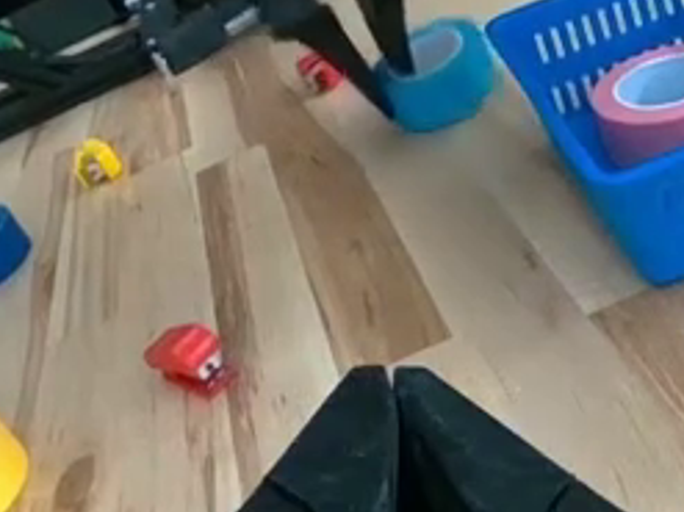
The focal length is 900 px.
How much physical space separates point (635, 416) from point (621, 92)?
0.429ft

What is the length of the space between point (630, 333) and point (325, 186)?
198 mm

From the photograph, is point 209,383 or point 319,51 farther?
point 319,51

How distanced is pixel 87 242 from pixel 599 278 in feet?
1.00

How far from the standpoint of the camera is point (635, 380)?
0.28m

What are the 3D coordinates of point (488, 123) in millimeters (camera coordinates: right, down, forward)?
(72, -66, 444)

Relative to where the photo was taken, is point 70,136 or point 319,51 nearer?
point 319,51

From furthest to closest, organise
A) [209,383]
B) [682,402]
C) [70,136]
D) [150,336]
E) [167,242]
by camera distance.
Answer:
1. [70,136]
2. [167,242]
3. [150,336]
4. [209,383]
5. [682,402]

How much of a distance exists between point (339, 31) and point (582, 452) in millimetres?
255

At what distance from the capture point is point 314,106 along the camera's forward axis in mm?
539

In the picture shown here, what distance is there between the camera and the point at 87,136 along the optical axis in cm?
65.2

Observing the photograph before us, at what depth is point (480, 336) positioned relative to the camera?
323 millimetres

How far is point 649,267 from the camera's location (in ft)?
0.97

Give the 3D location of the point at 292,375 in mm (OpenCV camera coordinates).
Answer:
(-20, 46, 346)

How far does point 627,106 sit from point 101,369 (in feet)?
0.81

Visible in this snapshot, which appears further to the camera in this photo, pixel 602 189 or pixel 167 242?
pixel 167 242

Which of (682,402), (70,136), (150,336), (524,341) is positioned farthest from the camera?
(70,136)

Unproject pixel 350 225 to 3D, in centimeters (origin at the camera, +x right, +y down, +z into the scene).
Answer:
(0.3, -1.4, 41.7)

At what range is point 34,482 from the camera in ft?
1.15

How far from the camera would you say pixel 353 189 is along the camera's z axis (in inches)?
17.41

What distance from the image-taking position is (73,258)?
49.8cm

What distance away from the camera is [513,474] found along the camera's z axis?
7.5 centimetres

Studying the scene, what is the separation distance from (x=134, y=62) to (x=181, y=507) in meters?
0.49
